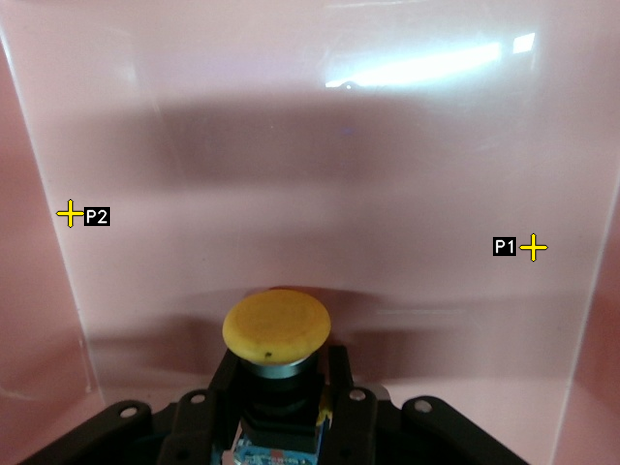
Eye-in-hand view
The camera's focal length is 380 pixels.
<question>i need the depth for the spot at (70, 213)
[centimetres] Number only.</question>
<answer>15.6</answer>
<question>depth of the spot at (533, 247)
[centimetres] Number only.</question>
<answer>13.7</answer>
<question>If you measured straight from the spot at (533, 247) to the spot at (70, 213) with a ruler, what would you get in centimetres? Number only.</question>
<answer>18.5</answer>
